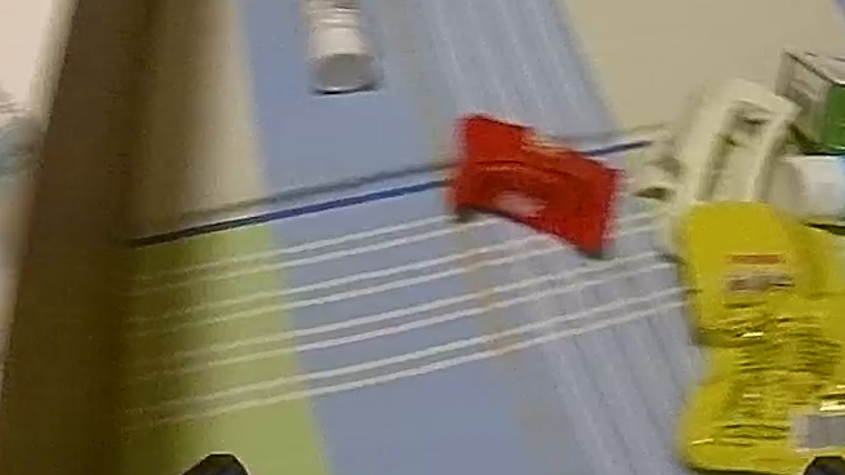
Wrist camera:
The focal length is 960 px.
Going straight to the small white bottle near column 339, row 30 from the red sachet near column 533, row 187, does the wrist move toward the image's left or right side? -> Left
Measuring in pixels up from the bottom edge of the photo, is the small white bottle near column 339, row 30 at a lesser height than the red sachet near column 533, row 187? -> No
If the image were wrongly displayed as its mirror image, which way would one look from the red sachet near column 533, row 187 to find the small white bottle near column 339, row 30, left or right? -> Right
